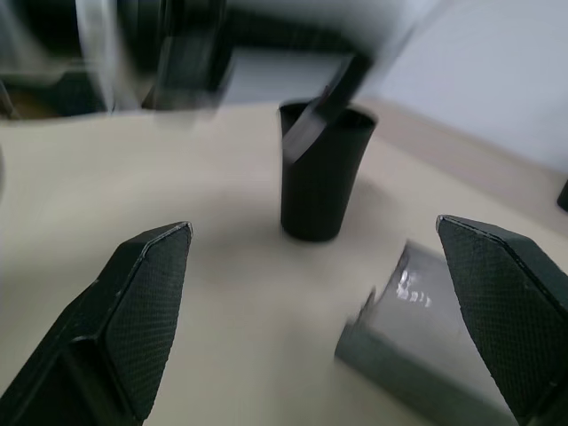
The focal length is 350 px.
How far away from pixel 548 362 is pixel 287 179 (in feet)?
0.830

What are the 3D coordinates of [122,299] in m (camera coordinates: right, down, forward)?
(-0.027, 0.015, 0.061)

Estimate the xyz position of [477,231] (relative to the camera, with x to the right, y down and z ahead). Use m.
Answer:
(0.047, 0.004, 0.082)

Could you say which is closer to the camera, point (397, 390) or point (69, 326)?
point (69, 326)

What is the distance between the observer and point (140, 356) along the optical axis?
67 millimetres

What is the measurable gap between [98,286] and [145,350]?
0.054 feet

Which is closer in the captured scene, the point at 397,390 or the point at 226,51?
the point at 226,51

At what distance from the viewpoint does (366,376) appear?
8.34 inches

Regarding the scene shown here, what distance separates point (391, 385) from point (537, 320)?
164 mm

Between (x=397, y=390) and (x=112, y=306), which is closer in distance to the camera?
(x=112, y=306)

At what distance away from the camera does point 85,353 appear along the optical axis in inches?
2.20

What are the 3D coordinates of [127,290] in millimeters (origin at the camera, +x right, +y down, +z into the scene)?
(-27, 14, 63)

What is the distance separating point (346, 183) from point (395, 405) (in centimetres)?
16.9

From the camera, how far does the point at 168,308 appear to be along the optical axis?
82mm

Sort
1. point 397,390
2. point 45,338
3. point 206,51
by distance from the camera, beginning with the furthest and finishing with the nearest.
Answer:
1. point 397,390
2. point 206,51
3. point 45,338

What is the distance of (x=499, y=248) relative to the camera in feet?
0.240

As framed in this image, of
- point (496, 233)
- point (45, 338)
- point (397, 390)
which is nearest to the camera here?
point (45, 338)

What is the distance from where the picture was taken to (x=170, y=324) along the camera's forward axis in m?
0.084

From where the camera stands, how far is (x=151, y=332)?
0.072 metres

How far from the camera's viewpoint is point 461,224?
91 millimetres

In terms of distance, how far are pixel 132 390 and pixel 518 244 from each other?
0.081m

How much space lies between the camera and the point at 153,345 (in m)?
0.072
